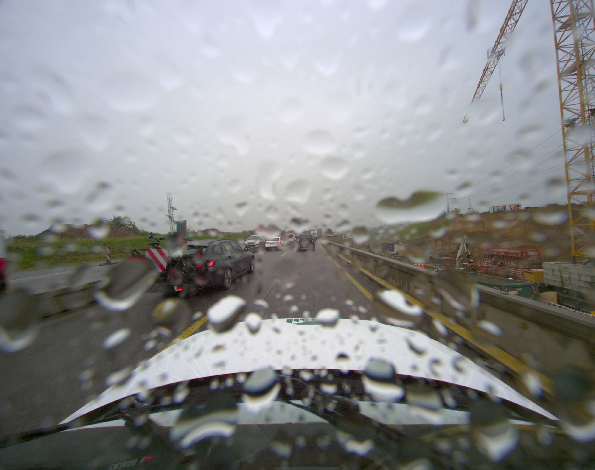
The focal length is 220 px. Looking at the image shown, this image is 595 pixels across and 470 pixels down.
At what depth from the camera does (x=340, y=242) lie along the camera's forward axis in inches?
564

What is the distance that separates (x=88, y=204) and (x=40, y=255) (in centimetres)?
265

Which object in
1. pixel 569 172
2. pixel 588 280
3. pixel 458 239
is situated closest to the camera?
pixel 588 280

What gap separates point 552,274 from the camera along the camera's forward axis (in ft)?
63.8

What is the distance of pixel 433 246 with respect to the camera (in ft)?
245

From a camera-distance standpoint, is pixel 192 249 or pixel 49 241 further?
pixel 49 241

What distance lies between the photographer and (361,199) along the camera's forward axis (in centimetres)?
1398

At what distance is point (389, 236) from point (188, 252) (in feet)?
37.3

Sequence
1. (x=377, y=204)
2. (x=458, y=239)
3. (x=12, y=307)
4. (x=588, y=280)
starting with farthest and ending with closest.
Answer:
(x=458, y=239)
(x=588, y=280)
(x=377, y=204)
(x=12, y=307)

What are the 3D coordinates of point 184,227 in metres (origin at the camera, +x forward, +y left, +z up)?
(4.82, 2.54, 0.14)

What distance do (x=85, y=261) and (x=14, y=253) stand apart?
7.32 feet

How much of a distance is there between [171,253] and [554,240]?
7708 centimetres

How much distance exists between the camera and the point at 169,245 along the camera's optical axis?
4708mm

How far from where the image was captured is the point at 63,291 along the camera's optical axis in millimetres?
4773

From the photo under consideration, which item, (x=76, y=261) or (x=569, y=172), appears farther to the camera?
(x=569, y=172)

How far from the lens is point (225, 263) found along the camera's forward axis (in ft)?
20.4

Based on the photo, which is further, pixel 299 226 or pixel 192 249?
pixel 299 226

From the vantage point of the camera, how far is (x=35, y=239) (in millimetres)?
5163

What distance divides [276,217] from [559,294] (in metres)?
25.6

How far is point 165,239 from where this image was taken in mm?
4685

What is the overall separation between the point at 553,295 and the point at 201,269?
28.3m

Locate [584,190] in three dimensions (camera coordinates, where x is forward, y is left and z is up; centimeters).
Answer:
(1771, -2251, 336)

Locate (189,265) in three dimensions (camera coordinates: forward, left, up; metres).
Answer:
(4.75, 2.39, -0.68)
